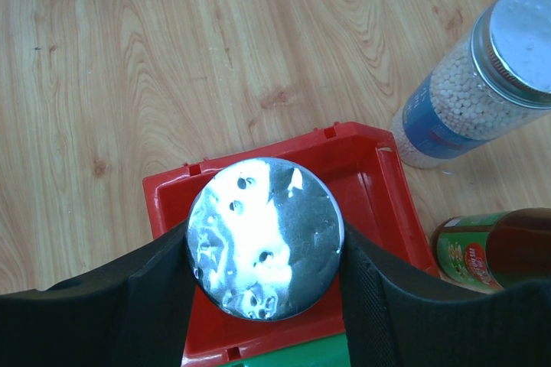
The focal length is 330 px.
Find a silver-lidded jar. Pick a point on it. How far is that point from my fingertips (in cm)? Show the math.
Where the fingertips would meet: pixel (267, 224), depth ≈ 14.9 cm
Silver-lidded jar: pixel (525, 64), depth ≈ 13.8 cm
Forward = object depth − fingertip depth = 13.8 − 14.9 = -1.1 cm
Right of the fingertips ≈ 11.0 cm
Down from the fingertips ≈ -6.9 cm
Straight-line distance = √(forward² + right² + down²) = √((-1.1)² + 11.0² + (-6.9)²) = 13.0 cm
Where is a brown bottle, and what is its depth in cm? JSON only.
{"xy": [500, 248], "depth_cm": 17.8}
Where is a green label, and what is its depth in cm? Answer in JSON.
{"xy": [460, 246], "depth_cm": 21.9}
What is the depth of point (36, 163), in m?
0.294
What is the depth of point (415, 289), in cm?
6.9
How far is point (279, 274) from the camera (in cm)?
10.9
